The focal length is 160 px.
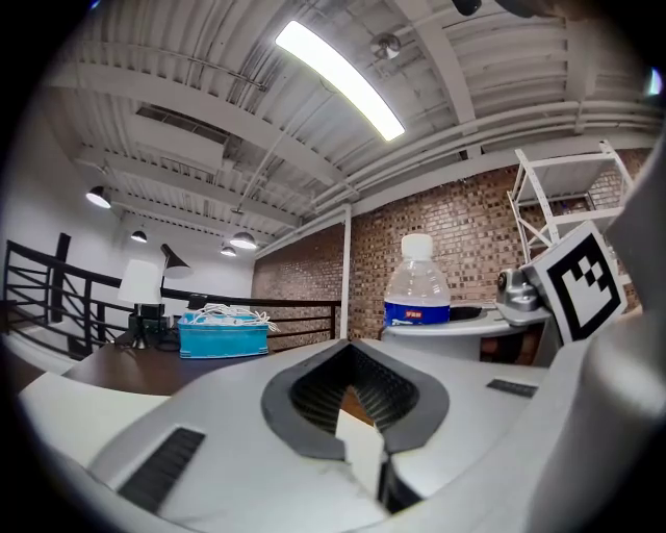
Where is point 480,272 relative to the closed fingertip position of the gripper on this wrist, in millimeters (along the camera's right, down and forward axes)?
(1326, 26, 1103)

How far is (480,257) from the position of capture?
4.026 ft

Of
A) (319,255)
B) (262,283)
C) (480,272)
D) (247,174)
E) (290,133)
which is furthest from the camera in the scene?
(262,283)

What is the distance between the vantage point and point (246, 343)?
589 mm

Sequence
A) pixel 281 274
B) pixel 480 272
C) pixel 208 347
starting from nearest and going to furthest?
pixel 208 347 → pixel 480 272 → pixel 281 274

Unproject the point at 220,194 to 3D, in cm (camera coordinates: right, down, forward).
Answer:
(-222.1, -128.8, 233.3)

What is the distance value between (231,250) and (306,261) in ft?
8.138

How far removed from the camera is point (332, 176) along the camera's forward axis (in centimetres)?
201.6

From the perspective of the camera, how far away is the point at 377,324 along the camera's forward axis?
1.832 meters

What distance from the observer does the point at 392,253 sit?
6.185 feet

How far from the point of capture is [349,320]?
2.110m

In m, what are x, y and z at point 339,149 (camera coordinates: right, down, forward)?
(-0.014, -1.487, 1.771)

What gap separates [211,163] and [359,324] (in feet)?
9.401

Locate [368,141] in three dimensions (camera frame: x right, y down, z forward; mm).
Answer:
(341, -1501, 1614)

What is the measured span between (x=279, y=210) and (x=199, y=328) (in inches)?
125.00

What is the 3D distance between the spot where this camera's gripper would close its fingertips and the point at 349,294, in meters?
2.135

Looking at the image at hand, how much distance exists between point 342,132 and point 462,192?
4.991 feet

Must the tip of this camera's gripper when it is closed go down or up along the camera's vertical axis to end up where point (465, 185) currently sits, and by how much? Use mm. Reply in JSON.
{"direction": "up", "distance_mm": 926}

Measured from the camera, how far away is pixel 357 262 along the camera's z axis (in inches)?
87.40

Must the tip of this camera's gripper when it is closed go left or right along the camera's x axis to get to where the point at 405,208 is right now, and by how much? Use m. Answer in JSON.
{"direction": "right", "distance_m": 0.814}

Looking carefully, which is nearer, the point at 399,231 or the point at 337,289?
the point at 399,231

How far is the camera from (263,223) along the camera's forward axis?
377.0 cm

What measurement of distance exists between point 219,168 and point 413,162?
2427 millimetres

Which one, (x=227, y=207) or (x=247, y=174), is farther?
(x=227, y=207)

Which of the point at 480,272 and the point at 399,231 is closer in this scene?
the point at 480,272

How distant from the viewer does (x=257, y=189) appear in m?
2.524

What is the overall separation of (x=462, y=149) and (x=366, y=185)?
122.3 centimetres
